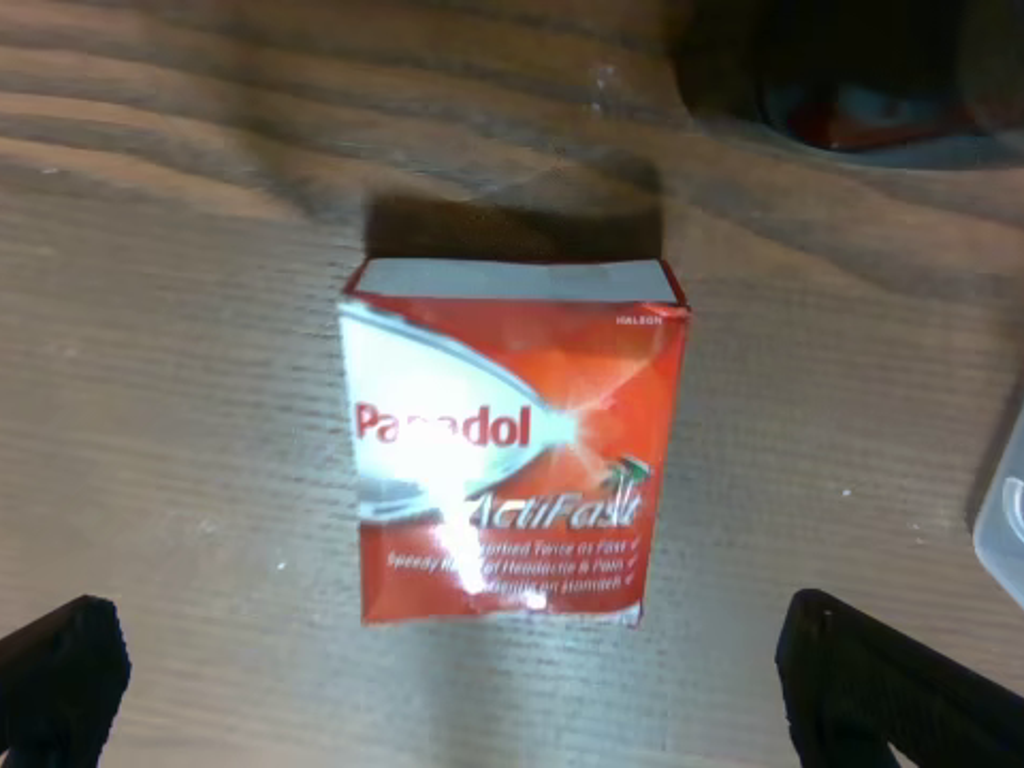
To pick up the red packet, how wide is it across?
roughly 2.6 in
Estimate the camera's range to the red packet.
roughly 5.5 in
